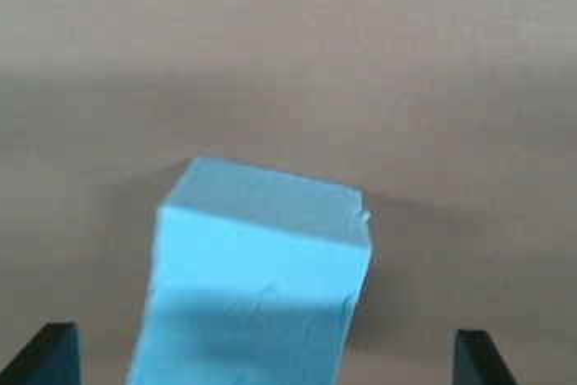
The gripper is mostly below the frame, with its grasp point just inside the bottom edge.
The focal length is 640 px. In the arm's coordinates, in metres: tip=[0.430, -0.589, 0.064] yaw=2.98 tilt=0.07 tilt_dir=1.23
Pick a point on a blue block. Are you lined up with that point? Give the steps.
Blue block: at (255, 324)
Spot straight below the gripper: (270, 348)
Gap right in the picture ≈ -0.004 m
Gap up in the picture ≈ 0.006 m
Picture right, in the arm's axes = (cos(yaw), sin(yaw)) = (cos(2.98), sin(2.98)) = (-0.987, 0.161)
Picture up, in the arm's axes = (-sin(yaw), cos(yaw)) = (-0.161, -0.987)
Move = gap right × picture right + gap up × picture up = -0.004 × (-0.987, 0.161) + 0.006 × (-0.161, -0.987) = (0.003, -0.007) m
New position = tip + move = (0.430, -0.589) + (0.003, -0.007) = (0.433, -0.596) m
Distance to move = √(0.003² + (-0.007)²) = 0.008 m
Lined up (within 0.02 m)? 0.008 < 0.02, so yes
